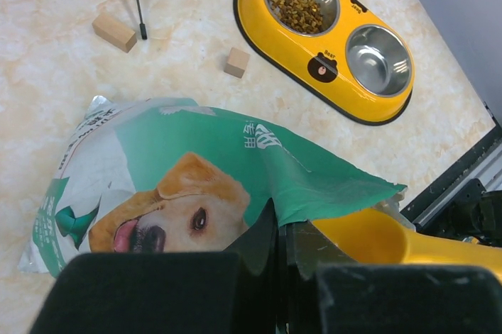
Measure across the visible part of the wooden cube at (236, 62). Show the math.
Actual size ≈ 3.9 cm
Edge pixels: (232, 74), (241, 50)
Size in the image = √((241 − 232)² + (74 − 50)²) = 26 px
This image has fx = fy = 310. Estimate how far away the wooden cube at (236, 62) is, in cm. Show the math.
Distance = focal length × actual size / size in the image = 310 × 3.9 / 26 = 46.5 cm
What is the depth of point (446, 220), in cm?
56.4
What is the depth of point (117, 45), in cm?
44.0
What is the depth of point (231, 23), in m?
0.513
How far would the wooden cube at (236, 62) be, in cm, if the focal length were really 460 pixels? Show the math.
Distance = focal length × actual size / size in the image = 460 × 3.9 / 26 = 69.0 cm
